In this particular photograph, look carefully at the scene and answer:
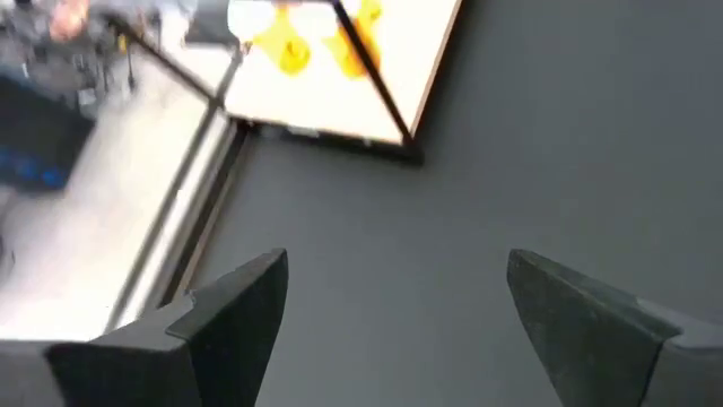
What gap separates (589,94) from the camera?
0.934 feet

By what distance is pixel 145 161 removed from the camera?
5.918 feet

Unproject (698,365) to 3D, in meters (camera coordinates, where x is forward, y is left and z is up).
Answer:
(0.052, -0.048, -0.023)

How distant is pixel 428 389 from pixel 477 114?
22.2cm

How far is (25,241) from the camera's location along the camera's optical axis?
1.971 m

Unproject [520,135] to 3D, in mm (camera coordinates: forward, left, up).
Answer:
(295, -126, 58)

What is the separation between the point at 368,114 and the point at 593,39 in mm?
195

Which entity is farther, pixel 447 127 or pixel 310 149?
pixel 310 149

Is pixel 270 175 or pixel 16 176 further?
pixel 16 176

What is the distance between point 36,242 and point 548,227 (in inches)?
99.11

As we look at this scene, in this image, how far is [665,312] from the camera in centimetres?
6.8

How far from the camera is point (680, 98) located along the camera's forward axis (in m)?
0.261

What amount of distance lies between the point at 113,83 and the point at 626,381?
2661 mm

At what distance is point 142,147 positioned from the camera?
1843 mm

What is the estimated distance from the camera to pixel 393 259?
0.301 meters

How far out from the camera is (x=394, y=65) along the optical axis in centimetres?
30.5

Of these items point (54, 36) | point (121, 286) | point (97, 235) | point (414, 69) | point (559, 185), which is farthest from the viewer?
point (54, 36)

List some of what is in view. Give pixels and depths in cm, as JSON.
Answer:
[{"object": "shelf", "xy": [338, 78], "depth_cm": 32.2}]
